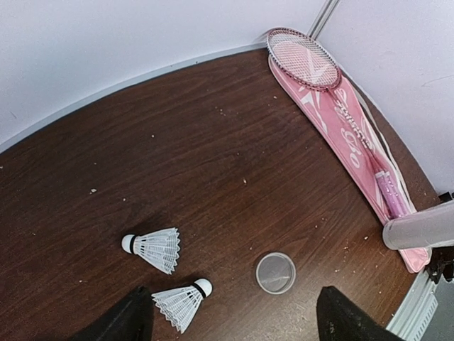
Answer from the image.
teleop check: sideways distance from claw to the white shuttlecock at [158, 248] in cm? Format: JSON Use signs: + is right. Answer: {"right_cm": -10.0}
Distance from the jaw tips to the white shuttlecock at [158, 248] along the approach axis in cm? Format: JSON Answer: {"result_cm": 16.4}
